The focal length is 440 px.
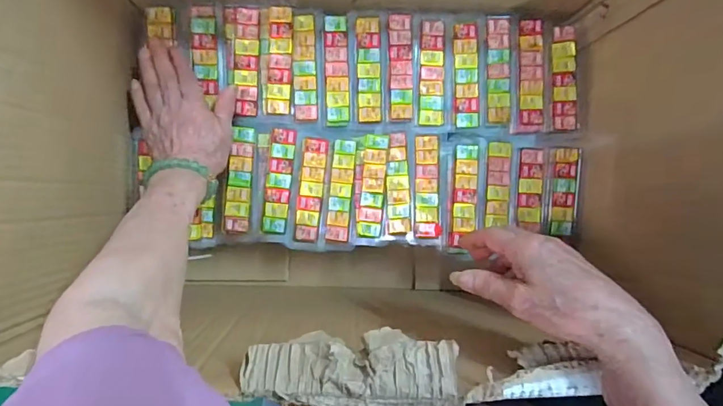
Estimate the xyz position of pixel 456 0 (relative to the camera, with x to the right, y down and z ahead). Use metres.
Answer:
(0.121, -0.259, 0.561)

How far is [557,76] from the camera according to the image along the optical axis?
512 millimetres

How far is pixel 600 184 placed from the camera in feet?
1.570

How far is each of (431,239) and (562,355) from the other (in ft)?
0.716

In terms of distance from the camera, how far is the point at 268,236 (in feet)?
1.662

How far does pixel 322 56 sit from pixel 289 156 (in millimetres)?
123

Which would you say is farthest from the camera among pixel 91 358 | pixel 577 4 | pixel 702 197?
pixel 577 4

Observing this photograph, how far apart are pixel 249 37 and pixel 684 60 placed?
42.4cm

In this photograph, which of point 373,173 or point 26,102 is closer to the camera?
point 26,102

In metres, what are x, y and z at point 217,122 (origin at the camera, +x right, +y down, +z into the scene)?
(-0.151, -0.084, 0.458)

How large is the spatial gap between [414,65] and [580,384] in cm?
36.7

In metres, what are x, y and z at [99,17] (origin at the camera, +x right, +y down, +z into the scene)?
(-0.259, -0.183, 0.432)

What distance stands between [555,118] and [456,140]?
11.8 cm

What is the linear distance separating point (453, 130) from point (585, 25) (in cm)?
18.6

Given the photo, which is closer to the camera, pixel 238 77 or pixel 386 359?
pixel 386 359

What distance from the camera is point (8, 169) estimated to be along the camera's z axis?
0.334 meters

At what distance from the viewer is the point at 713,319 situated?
0.321 meters

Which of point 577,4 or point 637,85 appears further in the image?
point 577,4

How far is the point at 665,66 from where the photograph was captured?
394 mm

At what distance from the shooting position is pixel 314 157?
0.507m

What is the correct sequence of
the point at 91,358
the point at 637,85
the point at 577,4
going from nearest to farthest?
the point at 91,358 < the point at 637,85 < the point at 577,4

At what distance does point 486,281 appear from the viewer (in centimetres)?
34.3

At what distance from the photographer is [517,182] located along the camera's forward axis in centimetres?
51.5
